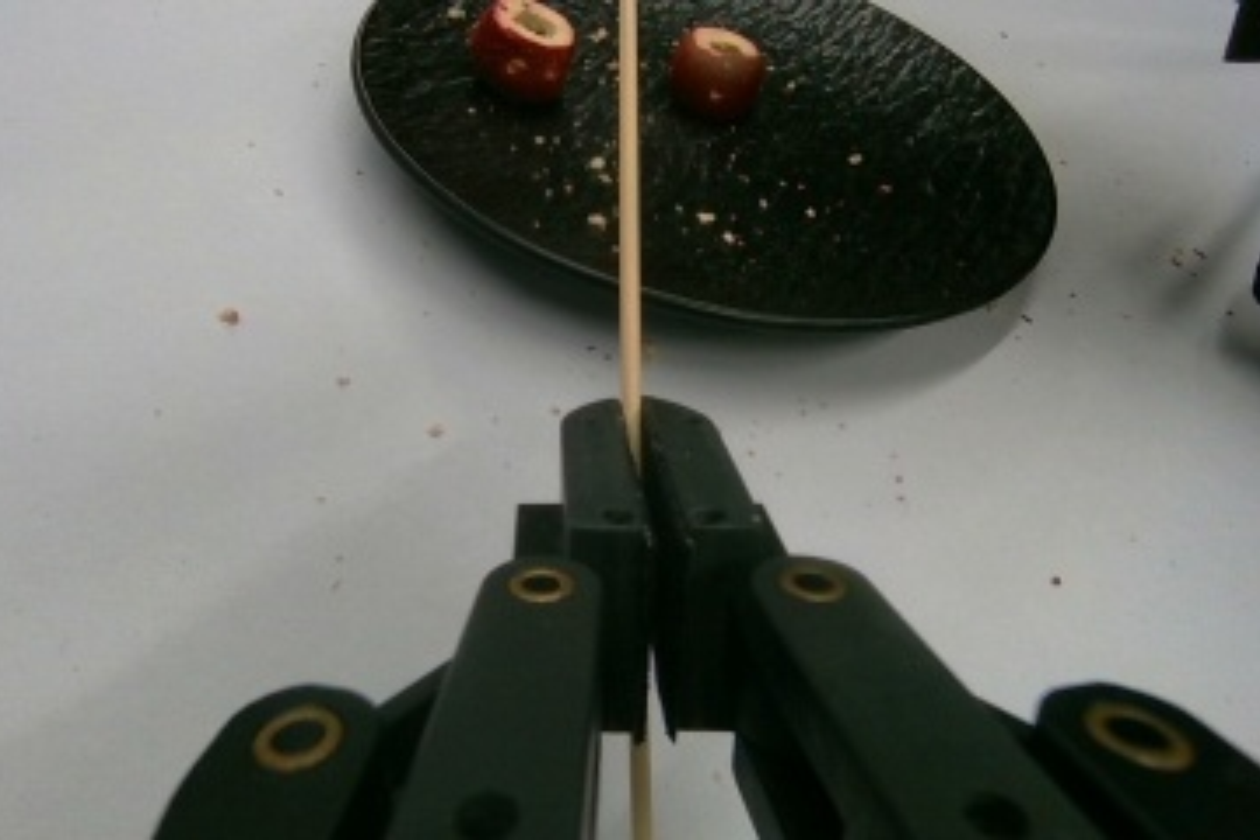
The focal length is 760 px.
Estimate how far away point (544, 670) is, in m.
0.060
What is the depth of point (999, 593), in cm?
15.5
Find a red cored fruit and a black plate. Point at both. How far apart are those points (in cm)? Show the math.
Red cored fruit: at (715, 75), depth: about 23.1 cm
Black plate: at (852, 211), depth: about 21.7 cm
Offset in the image plane: about 5.8 cm
Depth offset = 23.1 - 21.7 = 1.4 cm
Distance = sqrt(offset in the image plane^2 + depth offset^2) = sqrt(5.8^2 + 1.4^2) = 6.0 cm
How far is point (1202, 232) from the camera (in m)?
0.258
